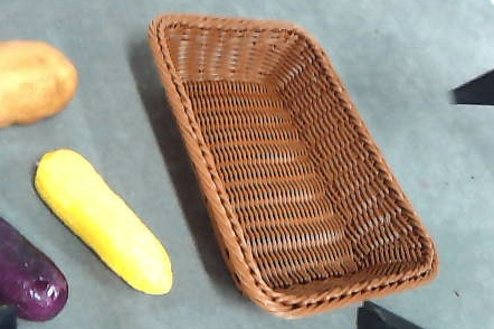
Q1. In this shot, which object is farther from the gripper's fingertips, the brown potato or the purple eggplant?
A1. the brown potato

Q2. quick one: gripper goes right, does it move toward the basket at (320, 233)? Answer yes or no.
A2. yes

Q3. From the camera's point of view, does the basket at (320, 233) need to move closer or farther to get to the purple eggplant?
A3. closer

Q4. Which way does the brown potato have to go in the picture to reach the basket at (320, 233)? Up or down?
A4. down

